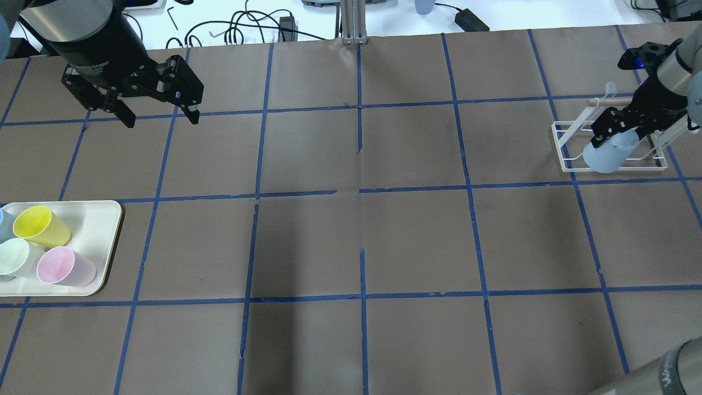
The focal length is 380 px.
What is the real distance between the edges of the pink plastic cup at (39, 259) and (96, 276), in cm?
10.6
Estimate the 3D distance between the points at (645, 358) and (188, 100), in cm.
89.9
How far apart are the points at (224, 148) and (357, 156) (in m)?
0.333
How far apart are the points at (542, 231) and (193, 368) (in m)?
0.766
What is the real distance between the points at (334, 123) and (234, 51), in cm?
39.0
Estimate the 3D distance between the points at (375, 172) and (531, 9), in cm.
78.8
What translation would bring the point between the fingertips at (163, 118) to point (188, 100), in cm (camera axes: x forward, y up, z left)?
-4.6, 1.4, -5.4
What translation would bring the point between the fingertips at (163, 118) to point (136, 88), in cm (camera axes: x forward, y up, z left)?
-8.7, 1.8, -1.1
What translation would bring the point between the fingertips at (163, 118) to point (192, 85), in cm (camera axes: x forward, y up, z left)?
-7.0, 2.6, -7.0
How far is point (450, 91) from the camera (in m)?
0.986
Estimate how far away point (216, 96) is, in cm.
102.6
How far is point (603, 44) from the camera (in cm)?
102.7
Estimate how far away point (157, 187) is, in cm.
91.3
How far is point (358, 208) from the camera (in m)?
0.866
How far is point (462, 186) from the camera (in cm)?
87.3
